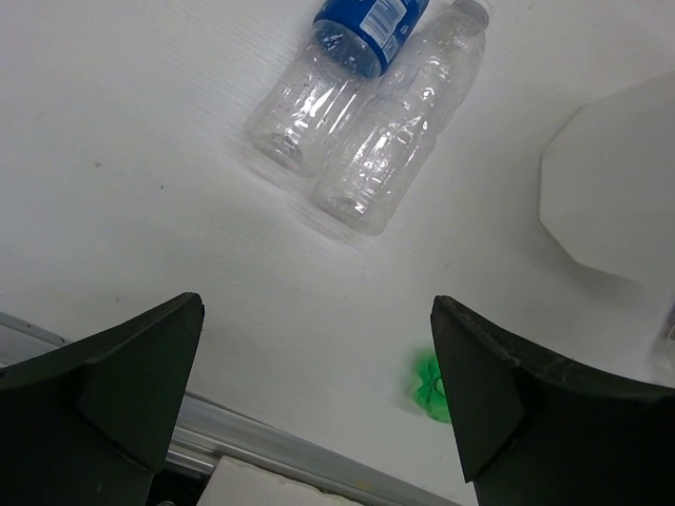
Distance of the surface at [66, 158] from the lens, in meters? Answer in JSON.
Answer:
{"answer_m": 0.306}
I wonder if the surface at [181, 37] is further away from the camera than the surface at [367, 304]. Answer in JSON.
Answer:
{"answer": false}
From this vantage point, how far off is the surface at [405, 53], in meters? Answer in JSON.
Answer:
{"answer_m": 0.301}
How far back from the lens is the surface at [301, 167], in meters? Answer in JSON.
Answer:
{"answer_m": 0.339}
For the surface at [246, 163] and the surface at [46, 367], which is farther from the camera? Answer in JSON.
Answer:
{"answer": "surface at [246, 163]"}
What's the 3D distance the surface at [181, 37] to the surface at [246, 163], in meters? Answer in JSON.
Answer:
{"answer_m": 0.104}
